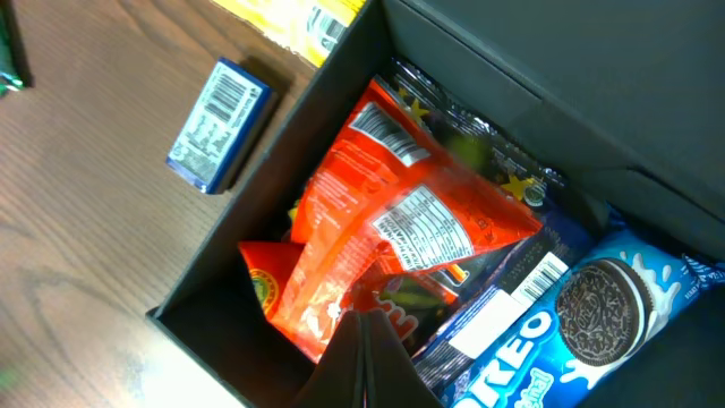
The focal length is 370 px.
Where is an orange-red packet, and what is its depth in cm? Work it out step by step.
Pixel: (399, 211)
Endpoints: (297, 342), (452, 159)
Apparent size = sqrt((452 - 297)^2 + (342 - 159)^2) = 240 px
Real size: about 11.3 cm
Depth = focal length * real size / apparent size = 370 * 11.3 / 240 = 17.4 cm
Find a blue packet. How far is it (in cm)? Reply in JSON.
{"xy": [630, 287], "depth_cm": 16.9}
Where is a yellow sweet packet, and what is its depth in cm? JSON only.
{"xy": [306, 24], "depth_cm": 20.7}
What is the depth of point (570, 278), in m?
0.185
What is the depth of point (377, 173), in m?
0.169
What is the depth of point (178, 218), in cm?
25.8
